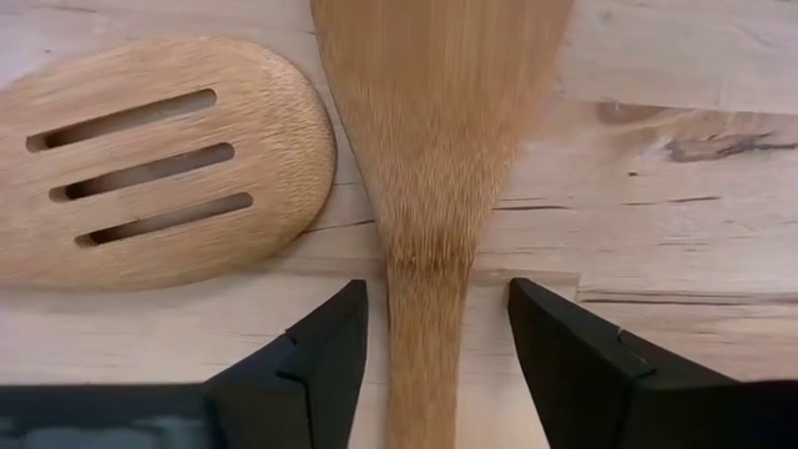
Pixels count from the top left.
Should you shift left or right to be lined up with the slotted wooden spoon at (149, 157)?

Left, judging by the image.

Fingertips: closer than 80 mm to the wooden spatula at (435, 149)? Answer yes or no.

yes

